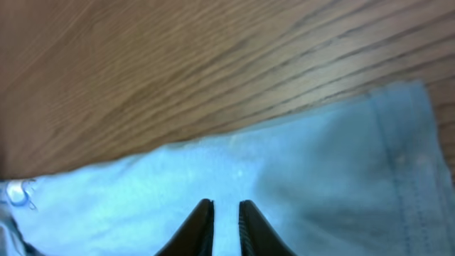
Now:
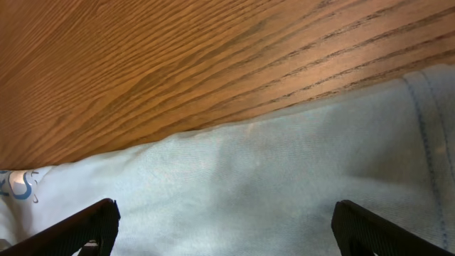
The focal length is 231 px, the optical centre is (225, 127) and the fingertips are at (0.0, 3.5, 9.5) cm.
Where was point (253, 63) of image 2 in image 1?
[237, 78]
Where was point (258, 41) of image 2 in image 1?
[241, 58]
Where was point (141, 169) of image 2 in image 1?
[134, 179]
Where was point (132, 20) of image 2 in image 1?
[125, 37]
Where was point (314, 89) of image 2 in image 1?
[293, 103]
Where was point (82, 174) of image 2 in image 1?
[78, 183]
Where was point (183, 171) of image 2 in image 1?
[173, 181]
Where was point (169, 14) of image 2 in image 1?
[159, 32]
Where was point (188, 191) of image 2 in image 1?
[178, 200]
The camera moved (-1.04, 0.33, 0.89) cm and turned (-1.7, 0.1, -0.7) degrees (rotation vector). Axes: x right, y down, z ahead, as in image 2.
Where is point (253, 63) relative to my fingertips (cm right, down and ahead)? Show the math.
Match in image 1: (237, 78)
Lens distortion: small
Without the rotation = (237, 78) rotated by (1.7, -0.1, 0.7) degrees = (237, 71)
Shift in x = 237 - 253 = -16 px
Pixels from centre = 237 - 225 = 12 px
Depth = (focal length × move right - pixels from centre × move ahead) / shift = (231 × (-1.04) - 12 × 0.89) / (-16) = (-240.24 - 10.68) / (-16) = -250.92 / (-16) = 15.7 cm
Right of the camera = (x - centre x) × depth / focal length = (253 - 225) × 15.7 / 231 = 1.9 cm
Down from the camera = (y - centre y) × depth / focal length = (63 - 127) × 15.7 / 231 = -4.3 cm
Offset = (right, down, depth) - fingertips = (1.9, -4.3, 15.7) - (0.0, 3.5, 9.5) = (1.9, -7.8, 6.2) cm
Between the fingers? no
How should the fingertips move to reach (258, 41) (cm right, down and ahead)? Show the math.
Match in image 1: (241, 58)
Lens distortion: small
Without the rotation = (241, 58) rotated by (1.7, -0.1, 0.7) degrees = (242, 51)
Shift in x = 242 - 258 = -16 px
Pixels from centre = 242 - 225 = 17 px
Depth = (focal length × move right - pixels from centre × move ahead) / shift = (231 × (-1.04) - 17 × 0.89) / (-16) = (-240.24 - 15.13) / (-16) = -255.37 / (-16) = 16.0 cm
Right of the camera = (x - centre x) × depth / focal length = (258 - 225) × 16.0 / 231 = 2.3 cm
Down from the camera = (y - centre y) × depth / focal length = (41 - 127) × 16.0 / 231 = -6.0 cm
Offset = (right, down, depth) - fingertips = (2.3, -6.0, 16.0) - (0.0, 3.5, 9.5) = (2.3, -9.5, 6.5) cm
Between the fingers? no
